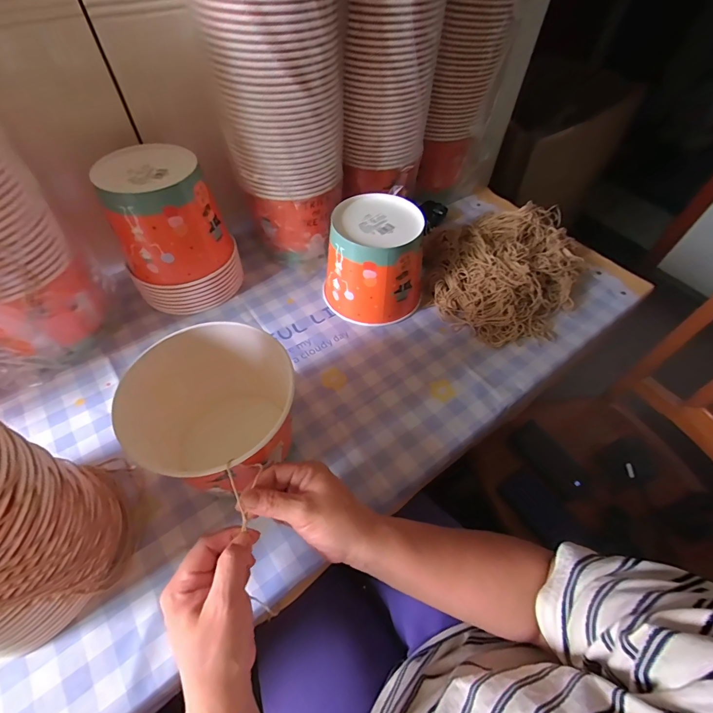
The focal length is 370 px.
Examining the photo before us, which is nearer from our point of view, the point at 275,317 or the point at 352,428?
the point at 352,428

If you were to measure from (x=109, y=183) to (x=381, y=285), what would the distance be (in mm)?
368

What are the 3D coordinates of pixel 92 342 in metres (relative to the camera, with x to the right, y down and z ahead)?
(-0.381, -0.021, 0.531)

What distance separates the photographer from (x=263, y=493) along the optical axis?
318mm

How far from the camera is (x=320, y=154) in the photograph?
1.676ft

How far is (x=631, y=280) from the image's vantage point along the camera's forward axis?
68.2 centimetres

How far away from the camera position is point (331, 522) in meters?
0.306

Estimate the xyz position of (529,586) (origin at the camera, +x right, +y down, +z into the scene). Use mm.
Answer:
(157, 208, 333)

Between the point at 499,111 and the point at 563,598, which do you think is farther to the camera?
the point at 499,111

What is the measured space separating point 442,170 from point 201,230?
511 mm

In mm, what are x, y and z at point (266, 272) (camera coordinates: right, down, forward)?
(-157, -145, 639)

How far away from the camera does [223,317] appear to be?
58.2cm

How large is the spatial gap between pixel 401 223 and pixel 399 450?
31.2 cm

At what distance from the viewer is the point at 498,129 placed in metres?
1.026

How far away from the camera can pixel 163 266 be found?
512mm

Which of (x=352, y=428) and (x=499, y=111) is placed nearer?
(x=352, y=428)

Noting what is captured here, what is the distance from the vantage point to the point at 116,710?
31.2 cm

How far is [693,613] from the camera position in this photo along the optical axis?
226mm

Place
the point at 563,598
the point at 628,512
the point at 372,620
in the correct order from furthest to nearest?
1. the point at 628,512
2. the point at 372,620
3. the point at 563,598

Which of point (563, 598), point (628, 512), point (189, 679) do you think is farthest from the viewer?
point (628, 512)

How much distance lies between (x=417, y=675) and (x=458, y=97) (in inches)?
33.15

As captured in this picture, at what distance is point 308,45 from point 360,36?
0.340 feet

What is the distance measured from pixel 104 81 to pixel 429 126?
0.536 metres
